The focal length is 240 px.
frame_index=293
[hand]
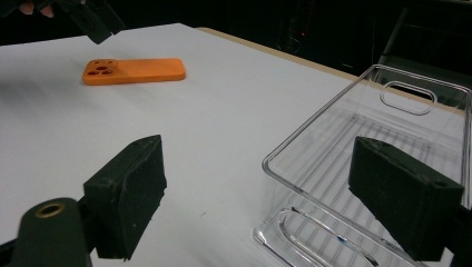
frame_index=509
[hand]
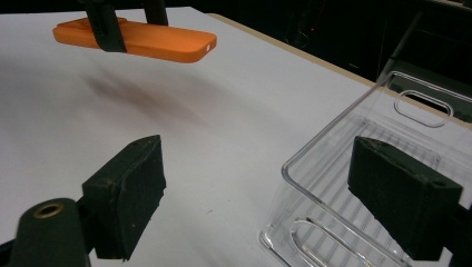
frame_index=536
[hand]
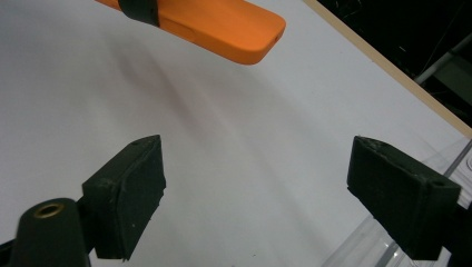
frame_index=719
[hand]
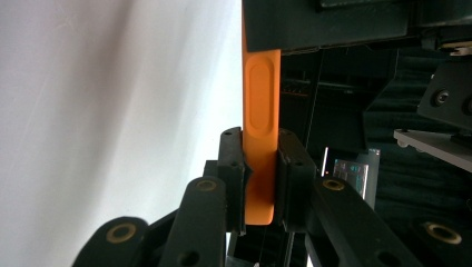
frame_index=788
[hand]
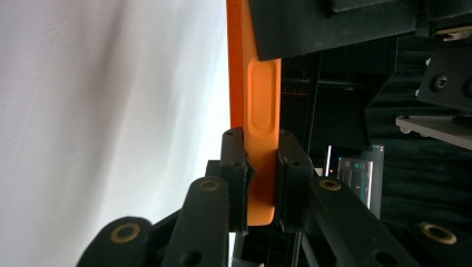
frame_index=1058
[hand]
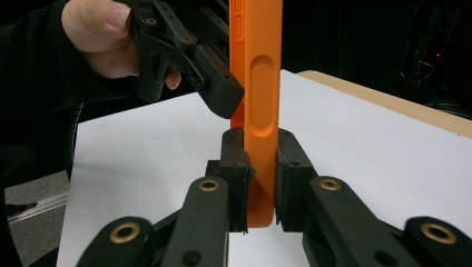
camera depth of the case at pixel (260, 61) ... 7.8 cm.
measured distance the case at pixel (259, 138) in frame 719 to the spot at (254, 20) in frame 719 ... 3.8 cm.
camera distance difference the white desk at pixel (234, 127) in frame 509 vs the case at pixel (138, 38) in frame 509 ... 5.2 cm.
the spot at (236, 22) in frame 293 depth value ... 173.6 cm.
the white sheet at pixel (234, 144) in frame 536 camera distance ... 22.5 cm.
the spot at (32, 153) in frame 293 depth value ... 23.8 cm.
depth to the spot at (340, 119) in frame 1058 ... 39.9 cm.
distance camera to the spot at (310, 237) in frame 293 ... 18.2 cm.
